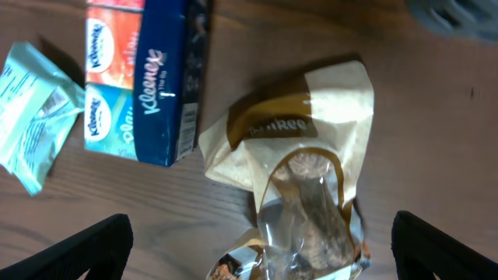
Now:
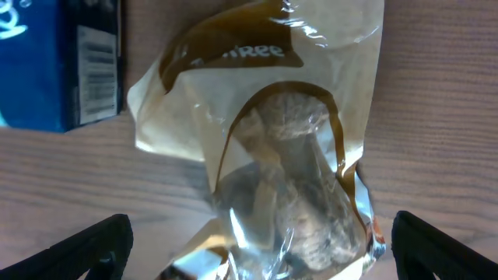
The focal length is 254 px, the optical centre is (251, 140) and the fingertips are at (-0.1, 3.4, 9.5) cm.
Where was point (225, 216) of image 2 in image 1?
[263, 228]
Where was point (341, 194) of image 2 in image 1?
[339, 220]
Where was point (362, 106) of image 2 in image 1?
[357, 162]
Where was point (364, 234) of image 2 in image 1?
[353, 250]
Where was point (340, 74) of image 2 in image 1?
[343, 141]
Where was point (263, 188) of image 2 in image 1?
[285, 213]
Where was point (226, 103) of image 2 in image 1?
[268, 160]
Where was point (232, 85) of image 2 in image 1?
[272, 149]
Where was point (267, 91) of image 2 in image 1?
[293, 153]
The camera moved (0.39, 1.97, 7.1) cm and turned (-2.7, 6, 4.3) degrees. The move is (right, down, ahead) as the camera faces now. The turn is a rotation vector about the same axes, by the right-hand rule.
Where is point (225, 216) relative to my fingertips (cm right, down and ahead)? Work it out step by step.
Same point in image 1: (263, 228)
Lens distortion: small
With the camera's turn undone = (263, 228) rotated by (2.7, -6, -4.3) degrees = (242, 215)
Parallax in x = 242 − 225 = 17 px
Pixels from centre = 242 − 251 = -9 px
Depth = (focal length × move right − pixels from centre × move ahead) ÷ parallax = (254 × 0.39 − (-9) × 7.1) ÷ 17 = (99.06 − (-63.9)) ÷ 17 = 162.96 ÷ 17 = 9.6 cm
Right of the camera = (x − centre x) × depth ÷ focal length = (225 − 251) × 9.6 ÷ 254 = -1.0 cm
Down from the camera = (y − centre y) × depth ÷ focal length = (216 − 140) × 9.6 ÷ 254 = 2.9 cm
From the fingertips = (right, down, depth) − fingertips = (-1.0, 2.9, 9.6) − (-0.1, 3.4, 9.5) = (-0.9, -0.5, 0.1) cm
Between the fingers? yes
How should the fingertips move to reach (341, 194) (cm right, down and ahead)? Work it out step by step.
Same point in image 1: (339, 220)
Lens distortion: small
With the camera's turn undone = (339, 220) rotated by (2.7, -6, -4.3) degrees = (314, 199)
Parallax in x = 314 − 341 = -27 px
Pixels from centre = 314 − 251 = 63 px
Depth = (focal length × move right − pixels from centre × move ahead) ÷ parallax = (254 × 0.39 − 63 × 7.1) ÷ (-27) = (99.06 − 447.3) ÷ (-27) = -348.24 ÷ (-27) = 12.9 cm
Right of the camera = (x − centre x) × depth ÷ focal length = (341 − 251) × 12.9 ÷ 254 = 4.6 cm
Down from the camera = (y − centre y) × depth ÷ focal length = (194 − 140) × 12.9 ÷ 254 = 2.7 cm
From the fingertips = (right, down, depth) − fingertips = (4.6, 2.7, 12.9) − (-0.1, 3.4, 9.5) = (4.7, -0.7, 3.4) cm
Between the fingers? no
